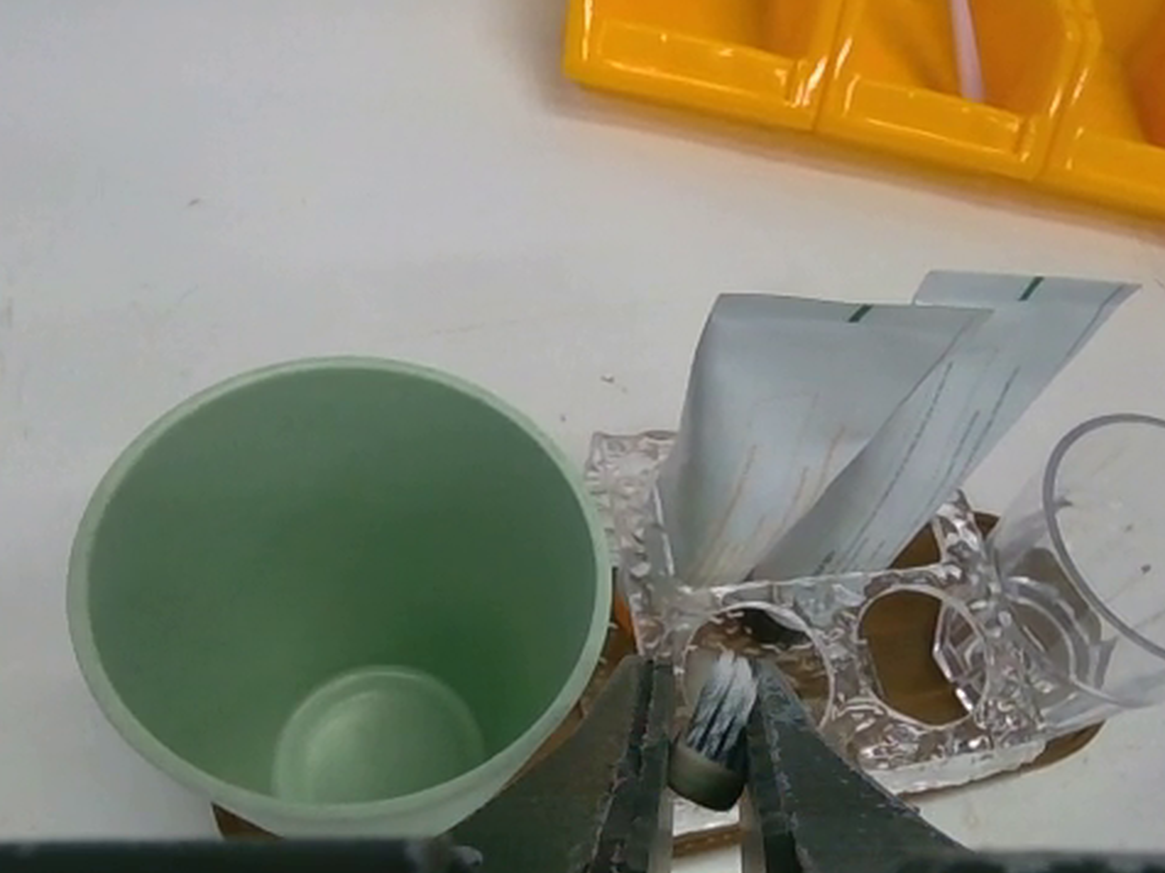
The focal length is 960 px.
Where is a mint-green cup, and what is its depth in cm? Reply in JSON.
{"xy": [341, 588], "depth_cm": 23.8}
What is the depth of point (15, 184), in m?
0.355
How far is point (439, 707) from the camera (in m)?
0.287
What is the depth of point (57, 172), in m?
0.362
